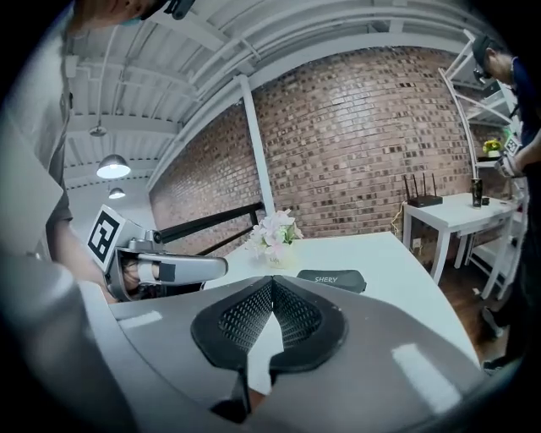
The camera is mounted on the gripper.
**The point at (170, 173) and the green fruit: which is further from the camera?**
No green fruit in view, so I can't say.

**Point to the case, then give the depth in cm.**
(331, 279), 24 centimeters

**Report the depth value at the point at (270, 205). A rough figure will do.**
126 centimeters from the camera.

